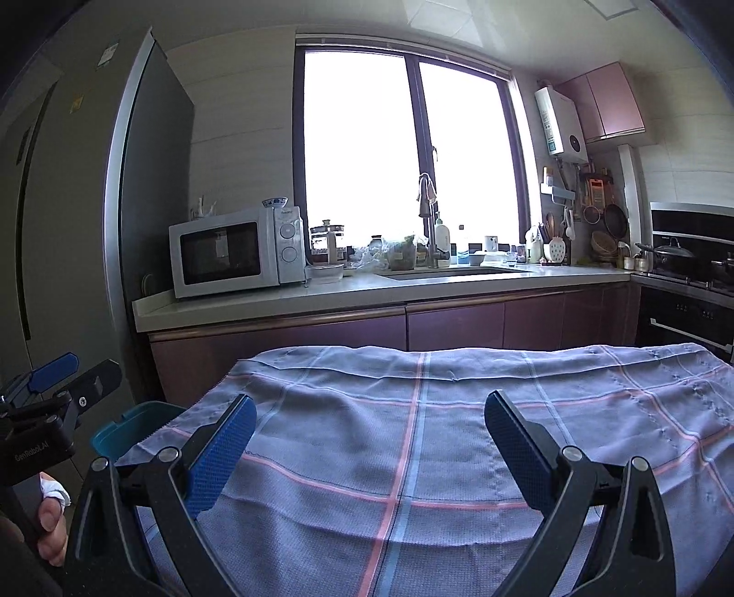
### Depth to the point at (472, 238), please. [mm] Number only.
1372

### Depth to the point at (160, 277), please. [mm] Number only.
766

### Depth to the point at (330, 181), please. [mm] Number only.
1307

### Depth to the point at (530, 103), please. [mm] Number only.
1303

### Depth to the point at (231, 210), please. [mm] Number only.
1098

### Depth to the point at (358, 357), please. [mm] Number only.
453

